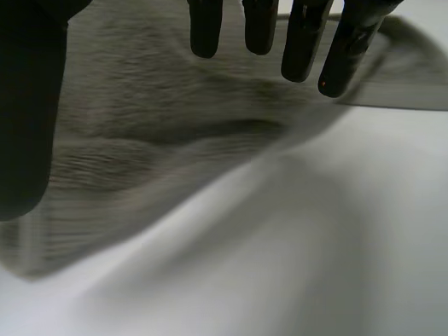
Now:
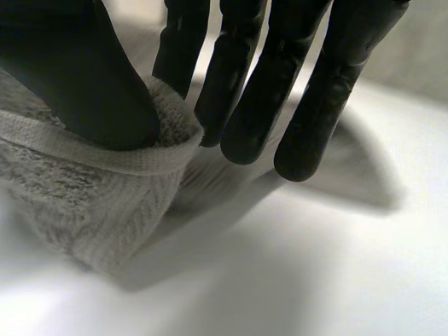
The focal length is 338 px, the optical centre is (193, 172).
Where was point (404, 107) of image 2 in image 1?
out of view
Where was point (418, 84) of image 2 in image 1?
out of view
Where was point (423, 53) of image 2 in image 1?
out of view
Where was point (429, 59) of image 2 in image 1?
out of view
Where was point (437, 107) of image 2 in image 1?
out of view
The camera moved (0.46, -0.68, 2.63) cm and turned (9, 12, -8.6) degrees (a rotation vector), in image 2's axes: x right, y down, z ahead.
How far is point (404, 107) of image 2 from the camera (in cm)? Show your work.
In image 1: out of view, so can't triangulate
Depth: about 58.1 cm
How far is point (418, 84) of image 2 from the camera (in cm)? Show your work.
In image 1: out of view, so can't triangulate
Depth: about 59.8 cm
